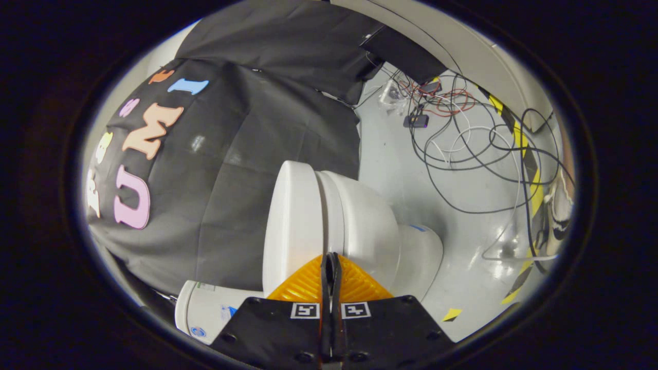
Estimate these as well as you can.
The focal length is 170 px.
For the log: distance between the white plastic toilet lid located at [290, 226] and the glossy pale grey floor located at [462, 246]? Round it.
approximately 39 centimeters
Give me the range from the camera to the glossy pale grey floor located at [462, 246]. Round it.
approximately 29 centimeters
Looking at this photo, what's the depth of the spot at [360, 254]? Round it.
approximately 14 centimeters
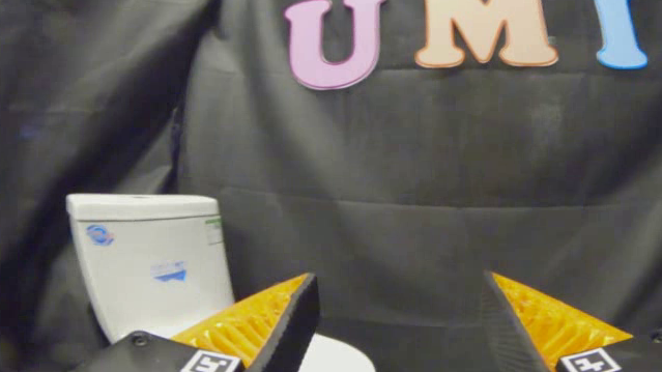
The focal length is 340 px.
For the log: distance between the spot at [405, 332] and the spot at [441, 104]? Round it.
approximately 65 centimeters
Give me the range from the camera to the spot at [462, 31]. Round it.
approximately 66 centimeters
Looking at this photo, what's the depth of the spot at [308, 43]? Round it.
approximately 82 centimeters
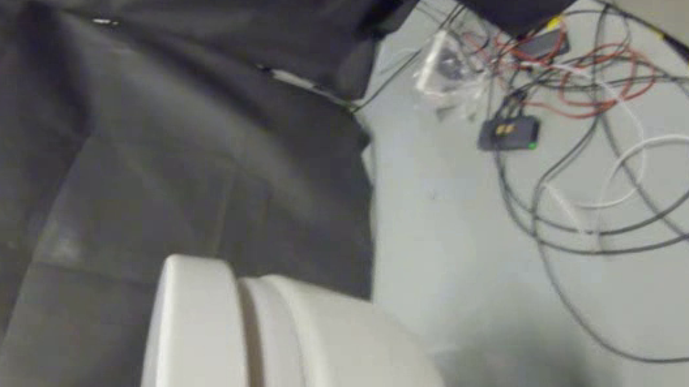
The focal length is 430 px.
For the log: distance between the spot at [34, 200] and the grey floor located at [467, 254]? Round it.
approximately 76 centimeters
Give me the range from the camera to the spot at [4, 358]. Round it.
approximately 47 centimeters
Looking at this photo, what's the depth of the grey floor located at [467, 254]? Round it.
approximately 60 centimeters
